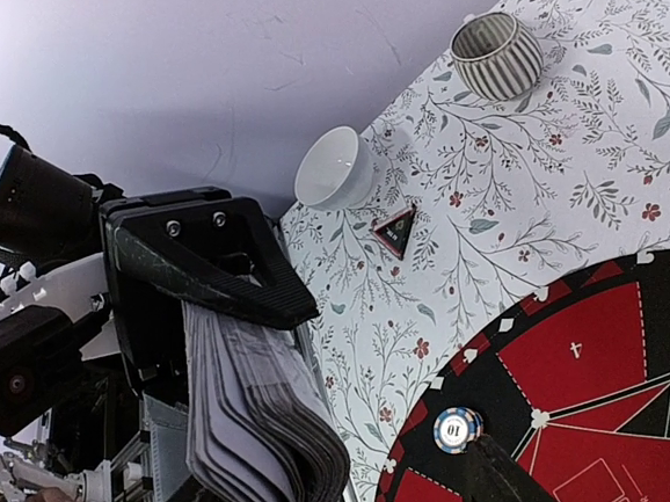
Q1. How far is the surface at (x=511, y=73) from the surface at (x=208, y=412)? Use a full sentence.
A1. A straight line from the surface at (x=511, y=73) to the surface at (x=208, y=412) would be 41.1 centimeters long.

Q2. what is distance of the surface at (x=511, y=73) to the camera
Use a full sentence.
A2. The range from the camera to the surface at (x=511, y=73) is 35.4 centimeters.

Q3. Depth reading at the surface at (x=208, y=412)? Use a full sentence.
A3. From the lens, the surface at (x=208, y=412) is about 7.3 centimeters away.

Q4. What's the as-the-crow-flies distance from the surface at (x=475, y=299) to the surface at (x=72, y=41)? Use a full sentence.
A4. From the surface at (x=475, y=299) to the surface at (x=72, y=41) it is 62.9 centimeters.

Q5. Can you measure the surface at (x=138, y=74) to the surface at (x=642, y=8)? Use a full sentence.
A5. The surface at (x=138, y=74) and the surface at (x=642, y=8) are 67.6 centimeters apart.

